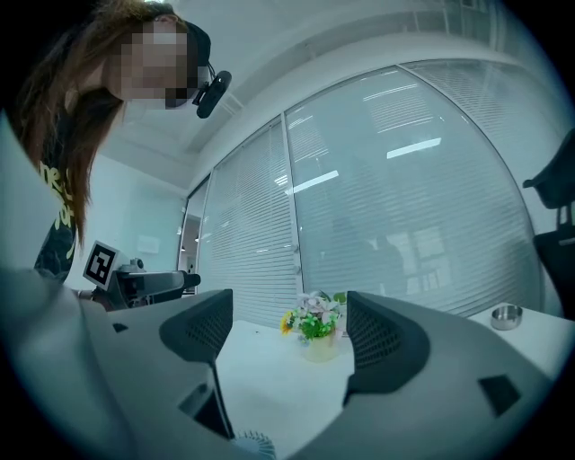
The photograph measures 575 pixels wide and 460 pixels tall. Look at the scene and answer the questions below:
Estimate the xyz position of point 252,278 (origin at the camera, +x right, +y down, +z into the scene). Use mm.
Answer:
(-209, 289, 720)

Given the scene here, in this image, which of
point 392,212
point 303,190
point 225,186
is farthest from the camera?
point 225,186

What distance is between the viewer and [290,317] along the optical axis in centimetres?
38.2

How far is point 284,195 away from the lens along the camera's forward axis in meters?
0.741

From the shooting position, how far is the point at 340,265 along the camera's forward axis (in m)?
0.498

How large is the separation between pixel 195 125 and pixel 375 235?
2.886 m

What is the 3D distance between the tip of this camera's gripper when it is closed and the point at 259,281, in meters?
0.644

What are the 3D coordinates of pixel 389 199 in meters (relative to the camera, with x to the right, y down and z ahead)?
(0.388, -0.108, 0.449)

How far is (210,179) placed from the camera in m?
1.431

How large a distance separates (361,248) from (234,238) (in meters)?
0.783

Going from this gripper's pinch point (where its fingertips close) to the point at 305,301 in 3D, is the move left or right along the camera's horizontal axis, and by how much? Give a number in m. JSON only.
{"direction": "right", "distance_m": 0.056}

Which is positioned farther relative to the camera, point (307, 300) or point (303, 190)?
point (303, 190)

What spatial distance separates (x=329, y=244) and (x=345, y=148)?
48.9 centimetres

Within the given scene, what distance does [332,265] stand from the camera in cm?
51.3

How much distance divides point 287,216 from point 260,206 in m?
0.236

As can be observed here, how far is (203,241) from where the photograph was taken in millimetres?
1169

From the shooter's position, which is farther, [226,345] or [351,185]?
[351,185]

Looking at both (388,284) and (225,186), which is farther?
(225,186)

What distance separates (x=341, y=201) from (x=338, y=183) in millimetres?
93

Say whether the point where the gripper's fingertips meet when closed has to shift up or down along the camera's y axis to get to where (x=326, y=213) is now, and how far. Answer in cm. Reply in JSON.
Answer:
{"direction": "up", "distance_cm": 11.2}

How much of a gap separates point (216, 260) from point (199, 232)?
0.485 meters

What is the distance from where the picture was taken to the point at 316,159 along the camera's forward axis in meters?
0.684

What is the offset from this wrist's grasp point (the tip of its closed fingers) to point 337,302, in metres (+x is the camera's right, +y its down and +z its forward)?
(0.140, 0.156, 0.228)

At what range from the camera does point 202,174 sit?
1694 millimetres

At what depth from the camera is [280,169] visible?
81.9 cm

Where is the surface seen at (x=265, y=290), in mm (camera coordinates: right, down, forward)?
(-120, 326, 647)

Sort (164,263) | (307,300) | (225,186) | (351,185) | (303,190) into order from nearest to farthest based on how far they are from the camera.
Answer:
1. (307,300)
2. (351,185)
3. (303,190)
4. (225,186)
5. (164,263)
